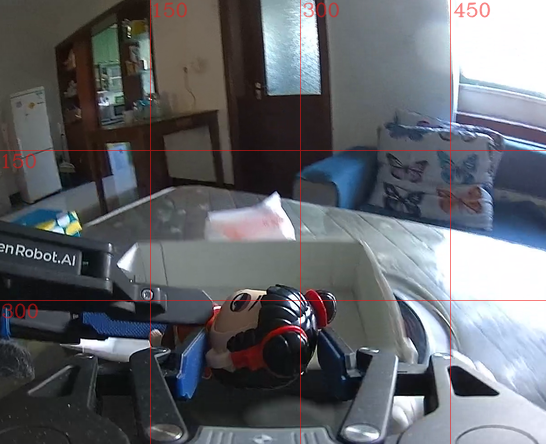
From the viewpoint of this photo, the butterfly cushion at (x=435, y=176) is 1.5 m away.
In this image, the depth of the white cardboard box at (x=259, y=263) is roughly 0.4 m.
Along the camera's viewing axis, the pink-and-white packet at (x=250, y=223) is 0.5 m out.
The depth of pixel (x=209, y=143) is 2.8 m.
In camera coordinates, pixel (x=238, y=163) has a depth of 2.8 m.
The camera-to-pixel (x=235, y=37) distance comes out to 2.4 m.
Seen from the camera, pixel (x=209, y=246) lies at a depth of 0.4 m.
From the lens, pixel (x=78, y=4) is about 3.1 m away.
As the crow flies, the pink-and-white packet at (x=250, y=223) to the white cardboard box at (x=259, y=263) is 0.1 m.
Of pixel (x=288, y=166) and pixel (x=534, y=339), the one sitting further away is pixel (x=288, y=166).
